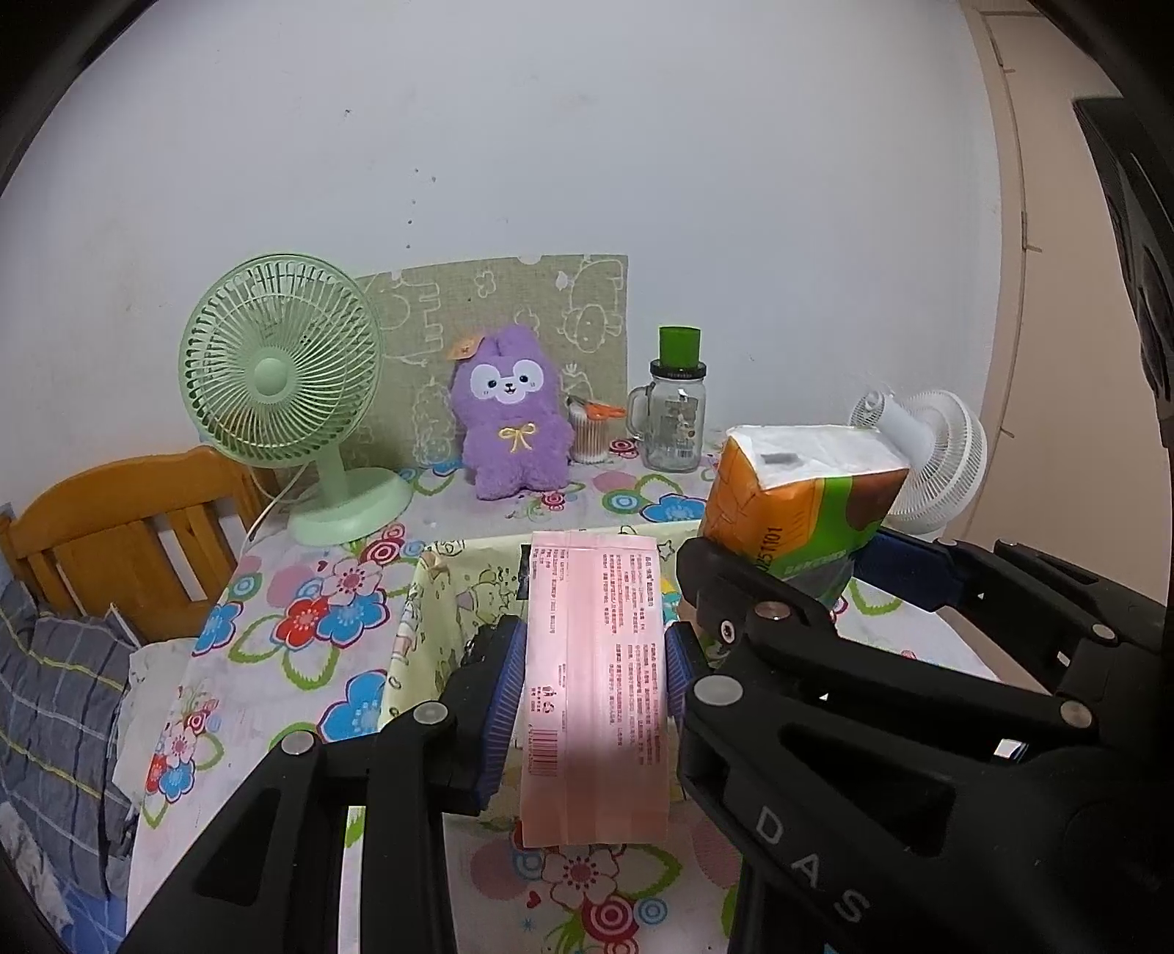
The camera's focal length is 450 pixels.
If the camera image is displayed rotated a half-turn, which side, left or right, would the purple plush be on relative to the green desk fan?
left
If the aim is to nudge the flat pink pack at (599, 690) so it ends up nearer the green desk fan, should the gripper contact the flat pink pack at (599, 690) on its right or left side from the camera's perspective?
right
